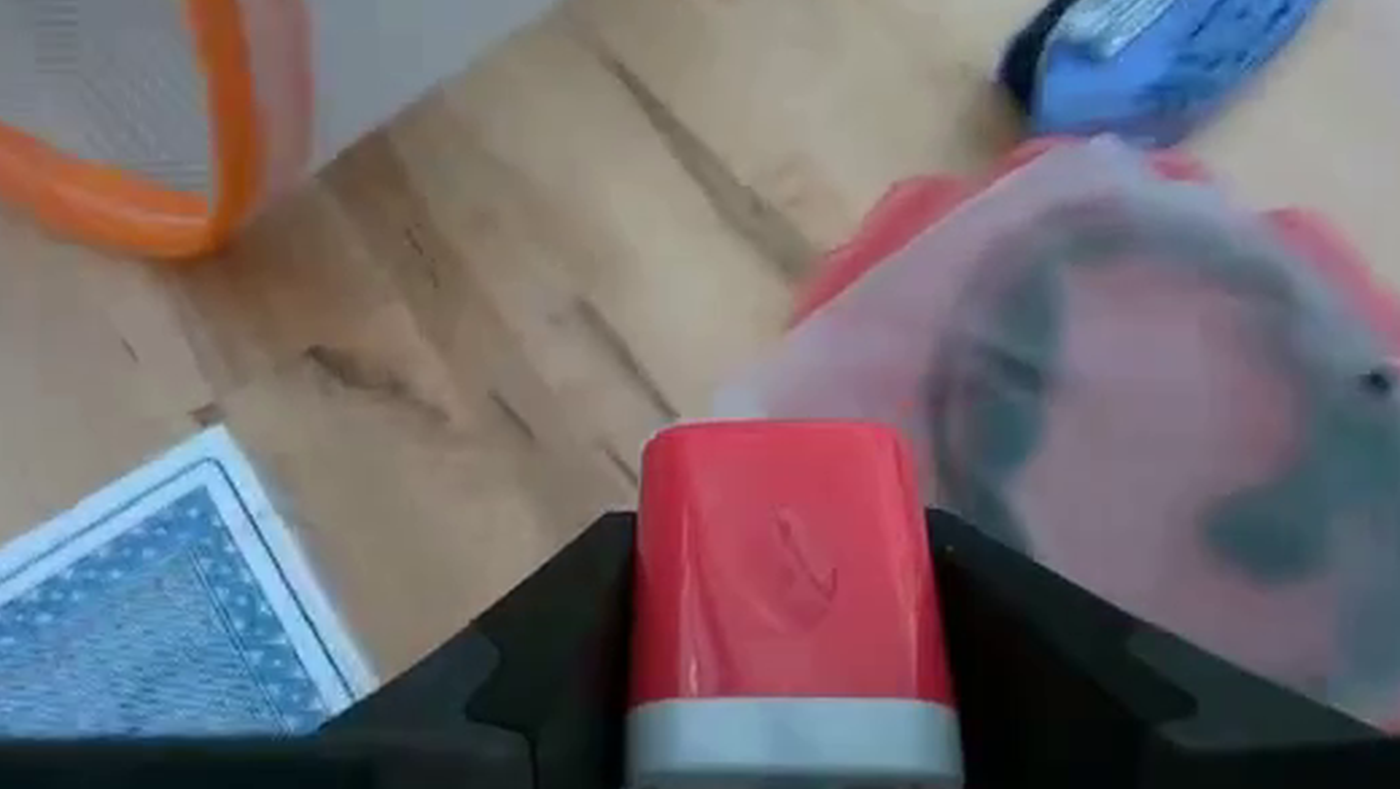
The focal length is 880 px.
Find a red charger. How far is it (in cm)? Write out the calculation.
Location: (792, 706)
Edge pixels: (634, 638), (940, 638)
Apparent size = 940 - 634 = 306 px
Actual size ≈ 2.9 cm
Depth = focal length * actual size / apparent size = 880 * 2.9 / 306 = 8.3 cm
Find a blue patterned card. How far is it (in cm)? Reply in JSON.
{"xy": [146, 626], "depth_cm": 13.0}
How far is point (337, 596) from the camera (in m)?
0.15
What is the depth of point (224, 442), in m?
0.14
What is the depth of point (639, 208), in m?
0.18
